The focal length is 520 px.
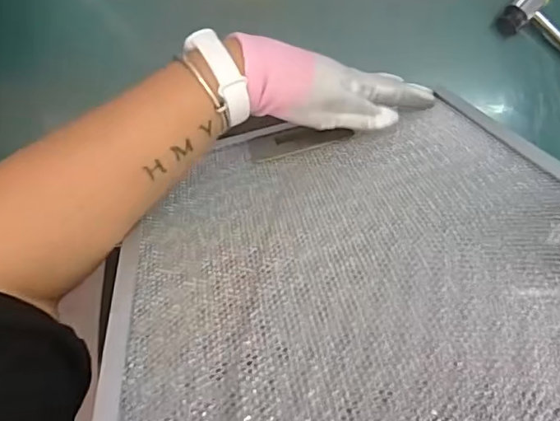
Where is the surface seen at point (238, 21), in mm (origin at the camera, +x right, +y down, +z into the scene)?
(-63, -299, 814)

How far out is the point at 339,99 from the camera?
36.8cm

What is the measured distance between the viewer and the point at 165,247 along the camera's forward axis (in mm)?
348

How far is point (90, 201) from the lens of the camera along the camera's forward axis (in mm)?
328

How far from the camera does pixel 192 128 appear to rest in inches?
13.70

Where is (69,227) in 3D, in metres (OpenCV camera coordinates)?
(-0.120, 0.008, 0.323)

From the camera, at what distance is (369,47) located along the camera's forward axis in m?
0.838

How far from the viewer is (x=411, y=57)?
2.743 ft

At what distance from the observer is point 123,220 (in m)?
0.346

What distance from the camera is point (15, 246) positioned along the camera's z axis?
31.0 centimetres

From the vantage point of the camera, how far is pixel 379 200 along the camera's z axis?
34.1cm

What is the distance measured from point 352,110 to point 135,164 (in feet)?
0.502

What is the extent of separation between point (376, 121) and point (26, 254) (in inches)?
9.47

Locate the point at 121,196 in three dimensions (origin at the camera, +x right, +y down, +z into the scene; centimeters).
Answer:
(-9.5, -1.0, 33.7)
